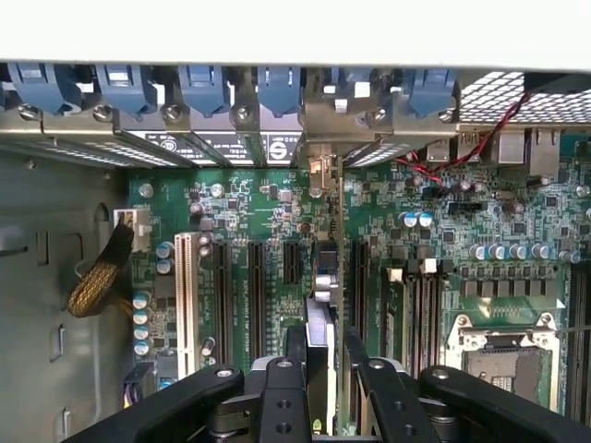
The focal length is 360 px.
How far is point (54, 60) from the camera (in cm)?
6.3
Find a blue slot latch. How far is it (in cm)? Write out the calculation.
Pixel: (277, 90)
Edge pixels: (258, 91), (300, 91)
Size in pixels = 300 - 258 = 42 px
Actual size ~ 1.1 cm
Depth = focal length * actual size / size in pixels = 360 * 1.1 / 42 = 9.4 cm
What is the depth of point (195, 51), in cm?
6.4
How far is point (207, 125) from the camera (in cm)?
10.8
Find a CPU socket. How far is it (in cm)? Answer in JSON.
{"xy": [504, 355], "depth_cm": 22.8}
